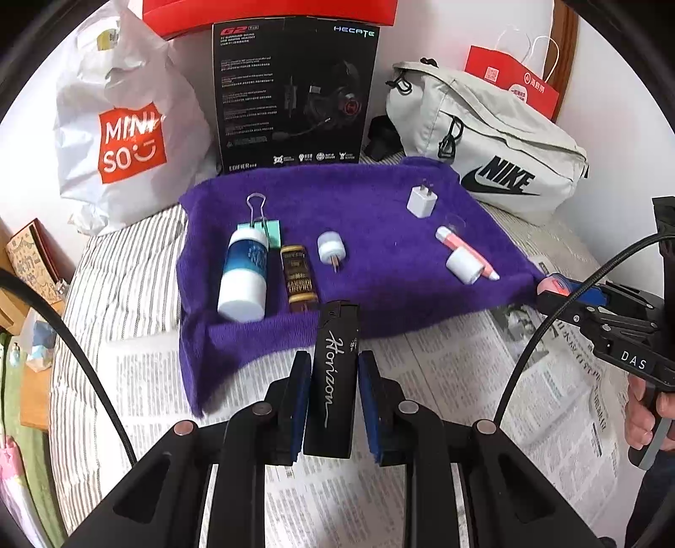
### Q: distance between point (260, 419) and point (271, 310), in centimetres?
The distance is about 14.0 centimetres.

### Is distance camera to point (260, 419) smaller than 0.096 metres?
yep

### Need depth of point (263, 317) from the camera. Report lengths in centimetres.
Roughly 18.4 centimetres.

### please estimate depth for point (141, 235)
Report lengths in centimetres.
Roughly 25.3 centimetres from the viewpoint.

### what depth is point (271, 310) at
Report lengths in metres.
Around 0.204 metres.

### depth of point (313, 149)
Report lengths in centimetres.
Somewhere near 33.7 centimetres.

